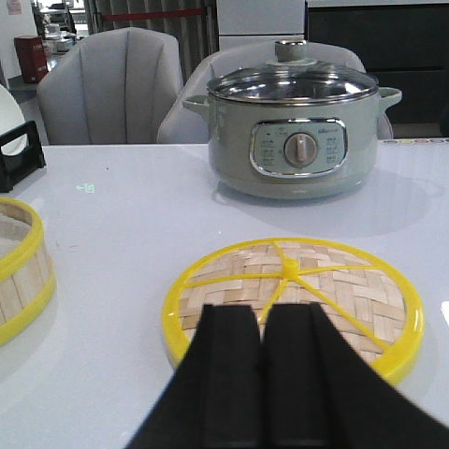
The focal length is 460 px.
(1) Quick check: width of the pot near (292, 121)?
Options: 10.2 inches | 7.0 inches
Solution: 10.2 inches
